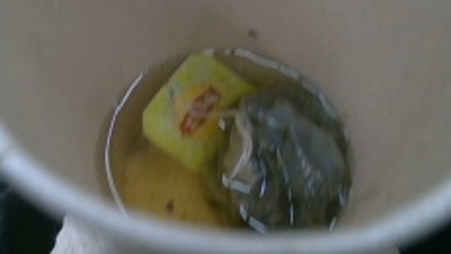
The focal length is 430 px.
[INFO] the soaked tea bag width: 2.7 cm.
